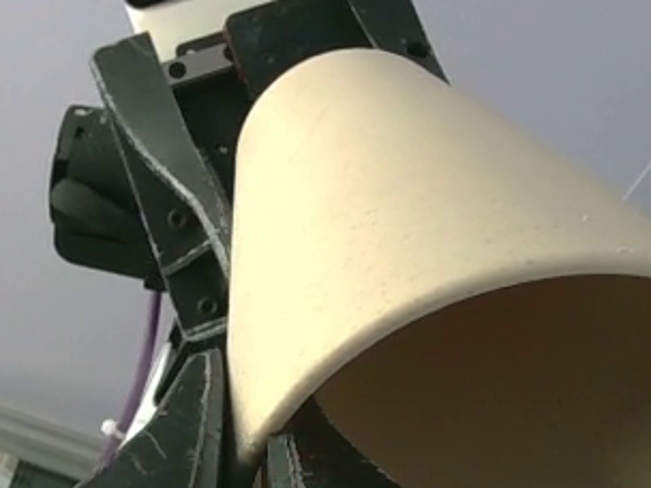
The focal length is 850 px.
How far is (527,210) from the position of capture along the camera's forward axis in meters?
0.108

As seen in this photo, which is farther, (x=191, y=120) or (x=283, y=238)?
(x=191, y=120)

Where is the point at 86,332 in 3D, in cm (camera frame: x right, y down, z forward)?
(-21.8, 8.1, 75.1)

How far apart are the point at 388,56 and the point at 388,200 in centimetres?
9.3

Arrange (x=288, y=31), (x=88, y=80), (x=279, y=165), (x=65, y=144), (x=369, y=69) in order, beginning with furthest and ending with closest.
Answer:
(x=88, y=80) > (x=65, y=144) > (x=288, y=31) > (x=369, y=69) > (x=279, y=165)

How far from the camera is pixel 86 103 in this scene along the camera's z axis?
0.665 m

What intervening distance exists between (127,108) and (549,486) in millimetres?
166

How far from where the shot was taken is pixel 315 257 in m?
0.116

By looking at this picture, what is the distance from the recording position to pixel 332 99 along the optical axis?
174mm

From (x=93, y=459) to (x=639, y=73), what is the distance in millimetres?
587

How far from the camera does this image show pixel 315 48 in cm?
27.6

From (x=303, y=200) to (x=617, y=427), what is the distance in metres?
0.068

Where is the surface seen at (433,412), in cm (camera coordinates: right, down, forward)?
(2.1, 3.4, 16.9)

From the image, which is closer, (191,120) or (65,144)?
(191,120)

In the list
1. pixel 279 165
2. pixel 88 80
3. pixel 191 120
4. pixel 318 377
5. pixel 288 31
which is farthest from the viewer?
pixel 88 80

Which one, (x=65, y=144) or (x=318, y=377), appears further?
(x=65, y=144)

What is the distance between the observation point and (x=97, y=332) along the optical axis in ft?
2.466

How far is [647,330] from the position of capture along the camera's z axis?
0.147m

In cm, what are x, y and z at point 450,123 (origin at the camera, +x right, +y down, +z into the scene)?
(2.1, -2.0, 14.5)

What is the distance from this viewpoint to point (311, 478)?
8.8cm

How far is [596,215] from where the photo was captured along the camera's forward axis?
0.109 m

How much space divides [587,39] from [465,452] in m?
0.582

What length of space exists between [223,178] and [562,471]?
0.127 meters
